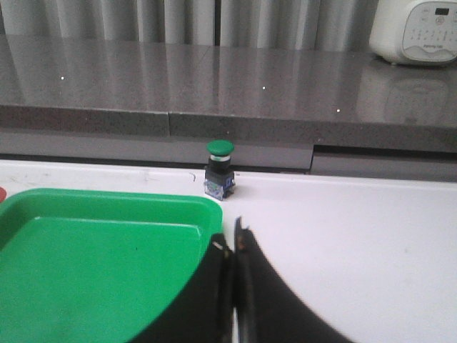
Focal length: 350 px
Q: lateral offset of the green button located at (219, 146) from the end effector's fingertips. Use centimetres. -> Approximately 1.5 cm to the left.
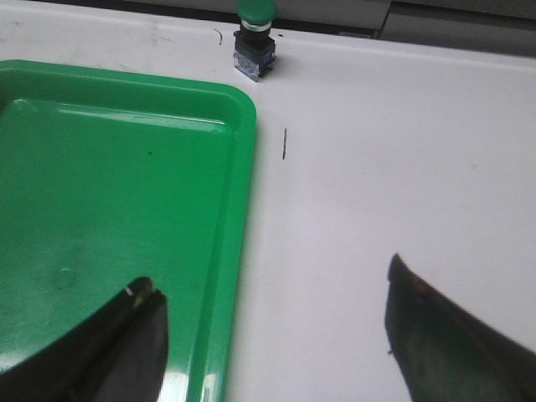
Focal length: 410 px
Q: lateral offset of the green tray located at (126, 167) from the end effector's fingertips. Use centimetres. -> Approximately 13.0 cm to the left.
